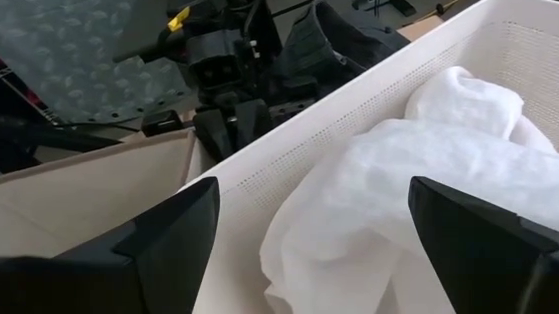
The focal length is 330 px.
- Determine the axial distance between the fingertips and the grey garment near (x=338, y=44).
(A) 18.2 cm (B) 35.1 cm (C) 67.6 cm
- B
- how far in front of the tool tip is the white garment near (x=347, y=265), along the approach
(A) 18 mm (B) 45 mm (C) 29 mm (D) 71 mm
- D
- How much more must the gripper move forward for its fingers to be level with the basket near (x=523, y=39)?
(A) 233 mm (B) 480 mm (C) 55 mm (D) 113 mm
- A
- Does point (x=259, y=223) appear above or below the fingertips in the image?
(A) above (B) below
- B
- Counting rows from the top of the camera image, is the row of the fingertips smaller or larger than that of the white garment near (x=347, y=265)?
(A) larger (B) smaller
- B
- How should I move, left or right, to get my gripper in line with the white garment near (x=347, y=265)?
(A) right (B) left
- A
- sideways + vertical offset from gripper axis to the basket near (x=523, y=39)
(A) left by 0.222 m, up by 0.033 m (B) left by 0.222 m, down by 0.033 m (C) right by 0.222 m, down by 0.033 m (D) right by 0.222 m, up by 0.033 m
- D
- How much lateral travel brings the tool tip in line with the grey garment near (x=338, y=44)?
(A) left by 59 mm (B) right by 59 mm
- B
